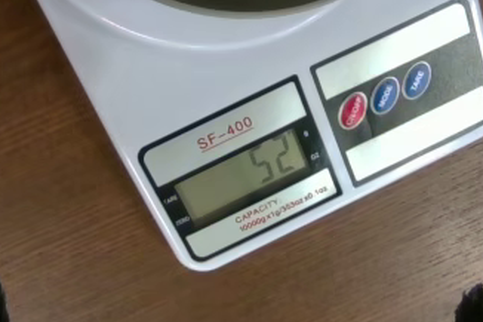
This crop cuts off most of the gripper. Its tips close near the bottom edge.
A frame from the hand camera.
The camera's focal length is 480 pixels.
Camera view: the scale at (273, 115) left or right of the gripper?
Right
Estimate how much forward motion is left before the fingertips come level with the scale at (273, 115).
103 mm
